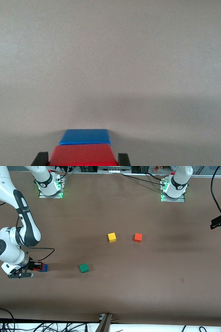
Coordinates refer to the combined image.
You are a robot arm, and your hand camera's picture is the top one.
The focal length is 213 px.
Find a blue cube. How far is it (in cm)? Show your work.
Pixel: (84, 137)
Edge pixels: (62, 137), (109, 137)
Size in pixels = 109 - 62 = 47 px
True size ~ 4.8 cm
Depth = focal length * true size / size in pixels = 213 * 4.8 / 47 = 21.8 cm
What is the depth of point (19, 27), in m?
0.234
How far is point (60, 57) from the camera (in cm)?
23.7
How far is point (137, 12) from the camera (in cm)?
23.6
